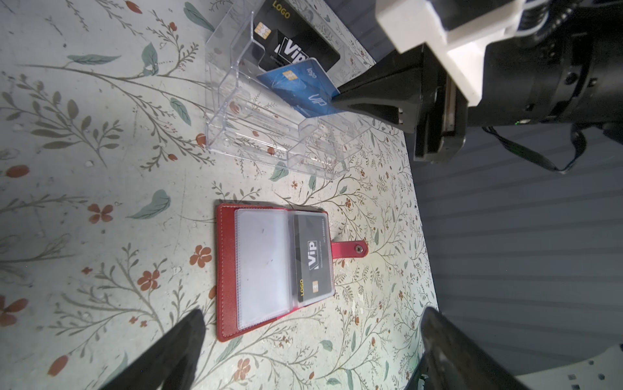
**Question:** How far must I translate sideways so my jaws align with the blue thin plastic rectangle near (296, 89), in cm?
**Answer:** Looks like 1.3 cm left.

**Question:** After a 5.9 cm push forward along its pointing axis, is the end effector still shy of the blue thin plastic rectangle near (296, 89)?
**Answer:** yes

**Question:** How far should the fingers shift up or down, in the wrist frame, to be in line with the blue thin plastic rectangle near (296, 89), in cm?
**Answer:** 7.9 cm up relative to the gripper axis.

